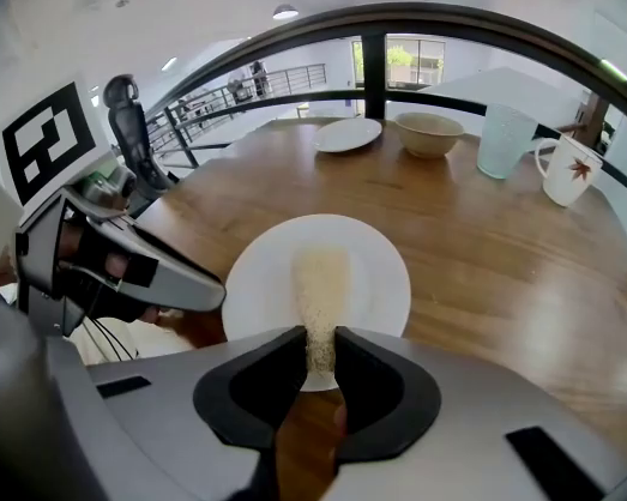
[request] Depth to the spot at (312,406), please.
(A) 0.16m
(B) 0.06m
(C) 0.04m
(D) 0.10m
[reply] (D) 0.10m
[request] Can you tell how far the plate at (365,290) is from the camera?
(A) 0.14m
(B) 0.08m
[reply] (A) 0.14m
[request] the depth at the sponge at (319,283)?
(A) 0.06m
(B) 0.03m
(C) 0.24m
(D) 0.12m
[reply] (D) 0.12m
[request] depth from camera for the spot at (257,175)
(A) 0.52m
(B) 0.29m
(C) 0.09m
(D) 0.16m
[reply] (B) 0.29m
